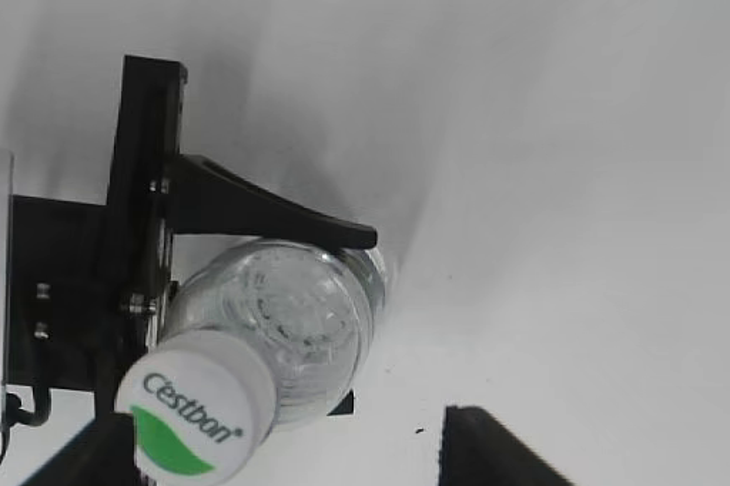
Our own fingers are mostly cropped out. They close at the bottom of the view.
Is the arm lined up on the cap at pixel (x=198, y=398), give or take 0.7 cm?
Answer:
No.
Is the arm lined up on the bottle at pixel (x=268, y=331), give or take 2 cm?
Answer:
Yes.
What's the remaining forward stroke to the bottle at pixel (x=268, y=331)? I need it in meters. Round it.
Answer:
Projected onto the approach axis, the distance from the fingertips to the bottle at pixel (x=268, y=331) comes to 0.07 m.
